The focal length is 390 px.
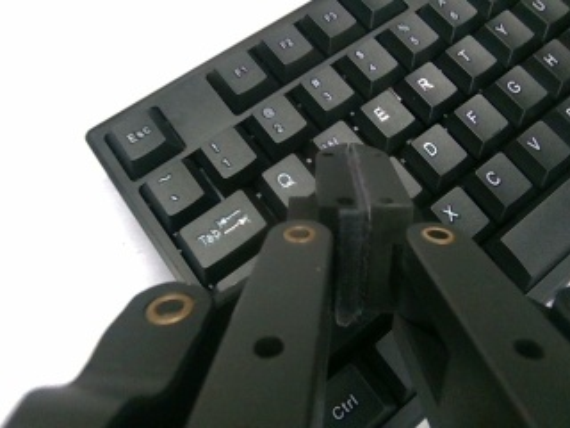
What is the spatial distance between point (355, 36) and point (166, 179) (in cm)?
8.0

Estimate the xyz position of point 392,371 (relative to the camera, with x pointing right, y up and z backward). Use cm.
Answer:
(2.8, -4.1, -9.7)

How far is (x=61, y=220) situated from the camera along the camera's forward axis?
135 mm

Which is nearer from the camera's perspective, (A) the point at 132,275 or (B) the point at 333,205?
(B) the point at 333,205

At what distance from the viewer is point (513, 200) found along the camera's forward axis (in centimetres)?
10.9

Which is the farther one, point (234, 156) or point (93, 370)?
point (234, 156)

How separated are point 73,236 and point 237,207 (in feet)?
0.196

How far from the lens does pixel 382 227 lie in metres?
0.079

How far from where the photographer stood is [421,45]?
4.97 inches

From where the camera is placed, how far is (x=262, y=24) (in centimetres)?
16.0

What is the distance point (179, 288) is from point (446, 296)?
0.044 meters

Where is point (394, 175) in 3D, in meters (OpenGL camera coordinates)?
(0.025, 0.009, -0.088)

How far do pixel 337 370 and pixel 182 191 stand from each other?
0.217ft

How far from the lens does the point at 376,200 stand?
7.9 centimetres

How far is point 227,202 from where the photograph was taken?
4.49 inches

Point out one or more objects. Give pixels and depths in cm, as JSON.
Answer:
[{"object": "keyboard", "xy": [485, 115], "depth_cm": 11.7}]

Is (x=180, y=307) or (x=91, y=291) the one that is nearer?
(x=180, y=307)

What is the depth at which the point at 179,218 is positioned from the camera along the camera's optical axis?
115 millimetres
